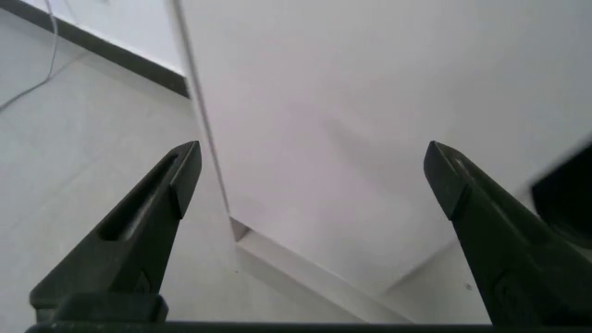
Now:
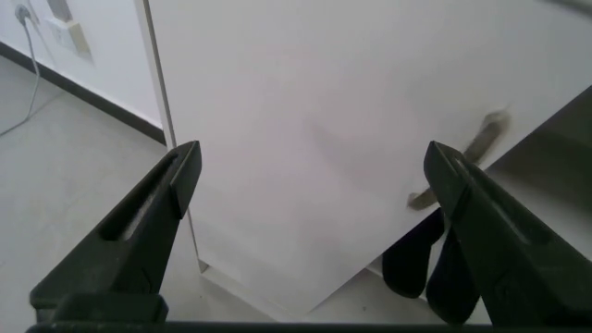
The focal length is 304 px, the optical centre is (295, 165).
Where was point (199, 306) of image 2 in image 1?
[235, 284]
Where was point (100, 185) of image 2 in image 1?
[119, 144]
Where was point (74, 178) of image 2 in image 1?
[92, 138]
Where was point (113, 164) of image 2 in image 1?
[134, 121]
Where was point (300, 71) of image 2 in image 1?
out of view
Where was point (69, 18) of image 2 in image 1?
out of view
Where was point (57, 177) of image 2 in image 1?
[74, 137]
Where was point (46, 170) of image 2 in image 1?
[63, 130]
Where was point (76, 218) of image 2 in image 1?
[92, 180]
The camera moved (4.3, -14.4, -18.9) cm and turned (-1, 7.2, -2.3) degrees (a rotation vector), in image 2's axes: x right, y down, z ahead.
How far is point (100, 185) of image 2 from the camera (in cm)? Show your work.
In image 1: (119, 144)
Lens distortion: small
Corrected for the turn = (119, 144) rotated by (1, -7.2, 2.3) degrees = (65, 128)
Shift in y = 128 - 185 = -57 px
Pixels from centre = 128 - 165 = -37 px
Depth = (focal length * move down - pixels from centre * move ahead) / shift = (304 * (-14.4) - (-37) * (-18.9)) / (-57) = (-4377.6 - 699.3) / (-57) = -5076.9 / (-57) = 89.1 cm
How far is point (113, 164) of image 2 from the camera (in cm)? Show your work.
In image 1: (134, 121)
Lens distortion: small
Corrected for the turn = (134, 121) rotated by (1, -7.2, 2.3) degrees = (83, 104)
Shift in y = 104 - 164 = -60 px
Pixels from centre = 104 - 165 = -61 px
Depth = (focal length * move down - pixels from centre * move ahead) / shift = (304 * (-14.4) - (-61) * (-18.9)) / (-60) = (-4377.6 - 1152.9) / (-60) = -5530.5 / (-60) = 92.2 cm
